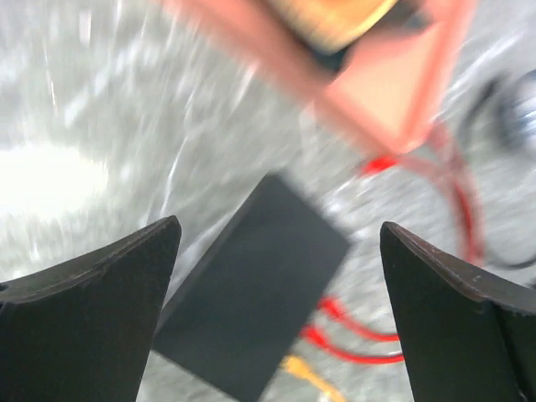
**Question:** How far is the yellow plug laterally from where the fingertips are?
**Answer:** 8mm right.

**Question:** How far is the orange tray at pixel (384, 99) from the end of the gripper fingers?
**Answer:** 257mm.

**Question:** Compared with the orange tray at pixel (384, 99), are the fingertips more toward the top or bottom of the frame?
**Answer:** Bottom.

